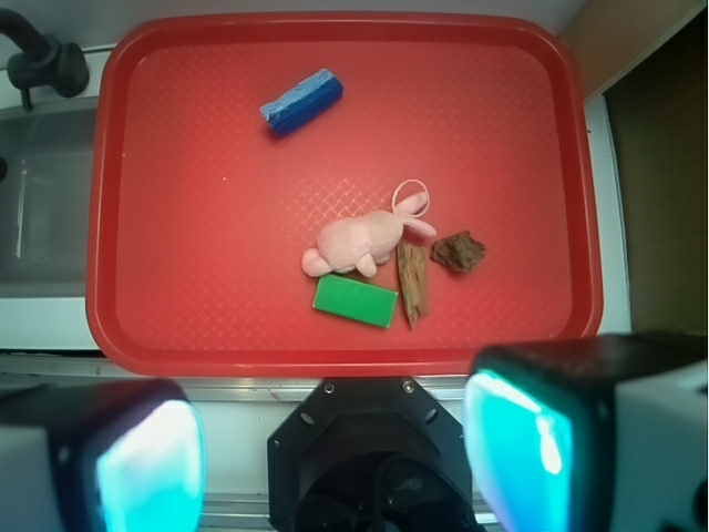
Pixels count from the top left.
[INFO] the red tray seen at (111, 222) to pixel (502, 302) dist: 34 centimetres
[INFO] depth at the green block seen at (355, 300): 29 centimetres
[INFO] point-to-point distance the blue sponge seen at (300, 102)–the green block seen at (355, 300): 17 centimetres
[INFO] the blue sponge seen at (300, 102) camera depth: 29 centimetres
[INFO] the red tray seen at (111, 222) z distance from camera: 30 centimetres
